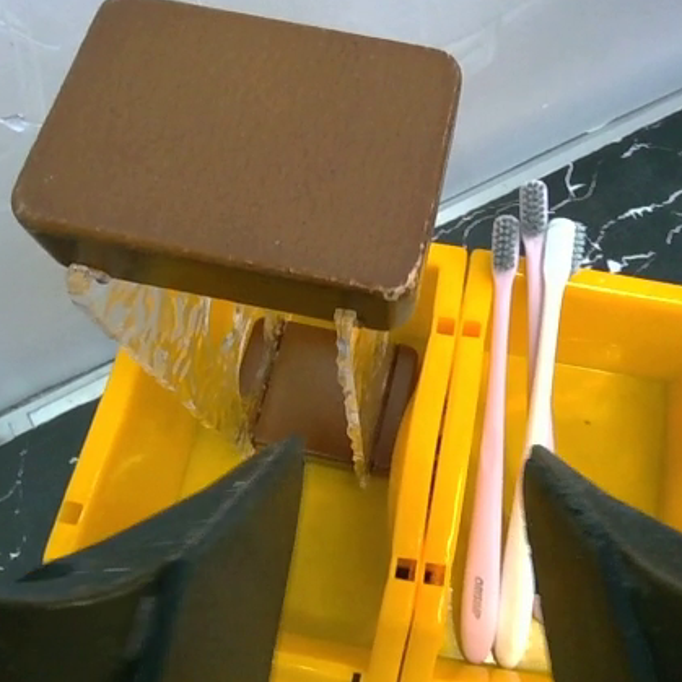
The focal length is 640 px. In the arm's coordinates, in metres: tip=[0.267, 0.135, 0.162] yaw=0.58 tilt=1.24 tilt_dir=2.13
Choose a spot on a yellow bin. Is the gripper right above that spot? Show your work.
Yellow bin: at (147, 456)
Going straight down, the gripper lands at: (397, 511)
Error right in the picture ≈ -0.094 m
Error up in the picture ≈ 0.024 m
Picture right, in the arm's axes = (cos(yaw), sin(yaw)) = (cos(0.58), sin(0.58)) = (0.836, 0.548)
Picture up, in the arm's axes = (-sin(yaw), cos(yaw)) = (-0.548, 0.836)
Move = error right × picture right + error up × picture up = -0.094 × (0.836, 0.548) + 0.024 × (-0.548, 0.836) = (-0.092, -0.031) m
Goal = tip + move = (0.267, 0.135) + (-0.092, -0.031) = (0.175, 0.104) m
Length of the move = √((-0.092)² + (-0.031)²) = 0.097 m
Lined up (within 0.02 m)? 0.097 ≥ 0.02, so no
